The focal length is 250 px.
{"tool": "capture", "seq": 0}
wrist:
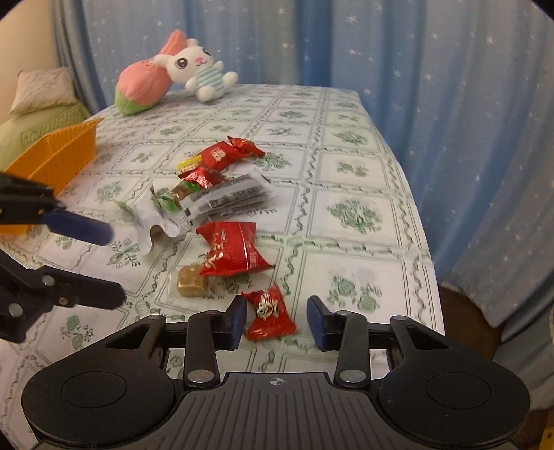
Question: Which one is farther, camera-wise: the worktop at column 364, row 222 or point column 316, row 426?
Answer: the worktop at column 364, row 222

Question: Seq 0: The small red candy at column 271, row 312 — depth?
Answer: 16 centimeters

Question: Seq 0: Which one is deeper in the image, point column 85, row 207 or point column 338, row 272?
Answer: point column 85, row 207

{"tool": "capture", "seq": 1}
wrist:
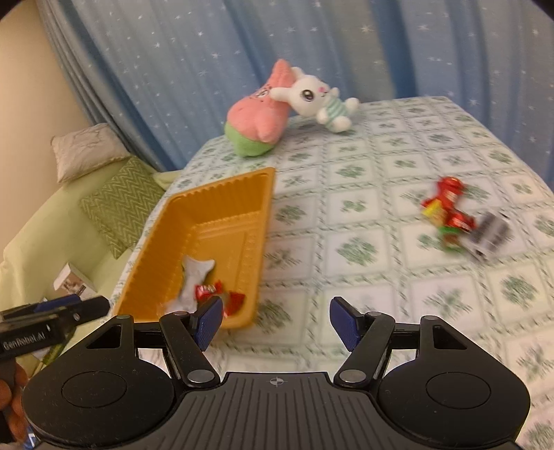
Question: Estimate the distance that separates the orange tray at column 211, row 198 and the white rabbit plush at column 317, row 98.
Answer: 31 centimeters

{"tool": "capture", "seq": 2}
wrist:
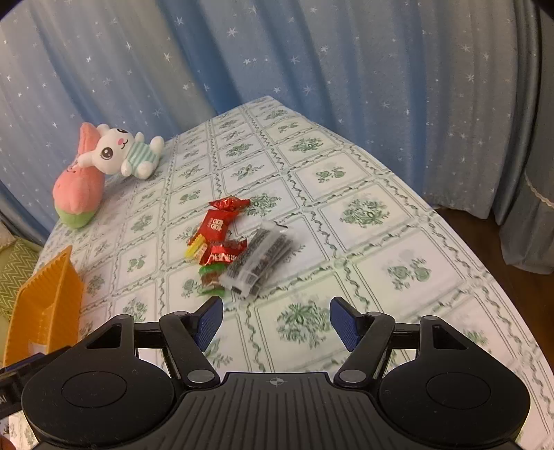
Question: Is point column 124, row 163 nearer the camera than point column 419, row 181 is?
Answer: yes

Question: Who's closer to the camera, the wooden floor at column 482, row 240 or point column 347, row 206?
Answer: point column 347, row 206

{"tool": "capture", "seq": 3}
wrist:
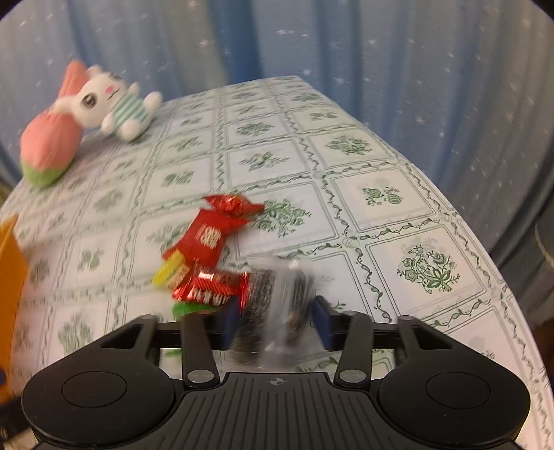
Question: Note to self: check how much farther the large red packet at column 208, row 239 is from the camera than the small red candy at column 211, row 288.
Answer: 3 centimeters

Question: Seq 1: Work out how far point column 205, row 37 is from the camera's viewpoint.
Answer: 71 centimeters

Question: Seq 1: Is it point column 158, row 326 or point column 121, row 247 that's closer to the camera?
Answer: point column 158, row 326

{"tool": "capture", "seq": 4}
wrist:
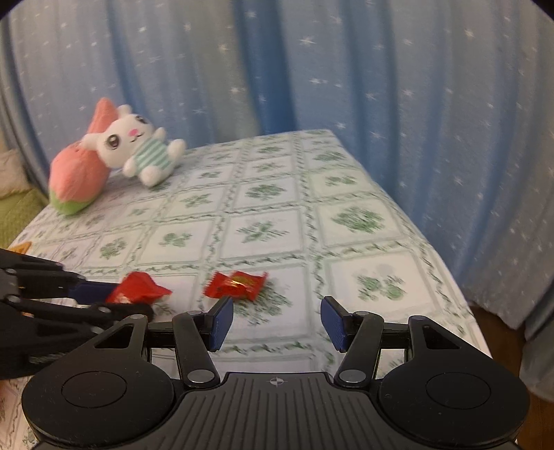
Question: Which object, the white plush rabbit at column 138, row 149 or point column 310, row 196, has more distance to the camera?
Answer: the white plush rabbit at column 138, row 149

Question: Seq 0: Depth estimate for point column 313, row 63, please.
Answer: 63 centimeters

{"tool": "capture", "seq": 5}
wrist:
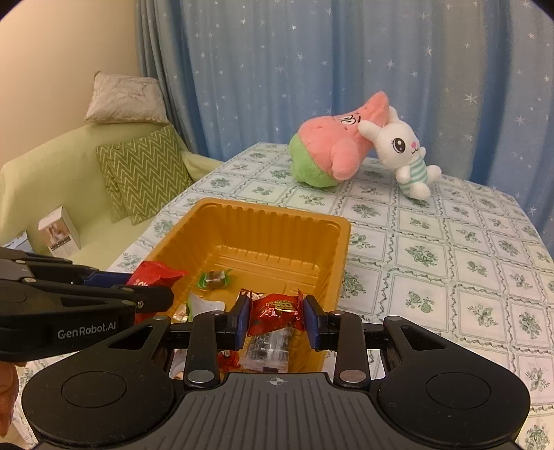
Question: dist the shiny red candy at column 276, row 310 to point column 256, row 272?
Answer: 21 centimeters

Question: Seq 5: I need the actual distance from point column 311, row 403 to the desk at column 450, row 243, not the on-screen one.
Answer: 42 centimeters

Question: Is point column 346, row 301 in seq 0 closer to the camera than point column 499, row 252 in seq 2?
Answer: yes

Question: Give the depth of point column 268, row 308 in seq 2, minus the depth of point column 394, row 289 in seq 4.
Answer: 5 centimeters

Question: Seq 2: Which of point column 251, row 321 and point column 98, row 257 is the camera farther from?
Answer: point column 98, row 257

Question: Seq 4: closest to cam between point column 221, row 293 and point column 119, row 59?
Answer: point column 221, row 293

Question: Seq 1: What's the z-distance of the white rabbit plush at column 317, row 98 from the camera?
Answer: 50 centimeters

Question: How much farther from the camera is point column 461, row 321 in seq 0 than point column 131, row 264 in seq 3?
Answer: 70 centimeters

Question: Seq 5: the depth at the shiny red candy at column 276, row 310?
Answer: 13 centimeters

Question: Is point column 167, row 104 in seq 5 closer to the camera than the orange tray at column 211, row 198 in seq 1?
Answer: no

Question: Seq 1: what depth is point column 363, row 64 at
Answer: 59 centimeters

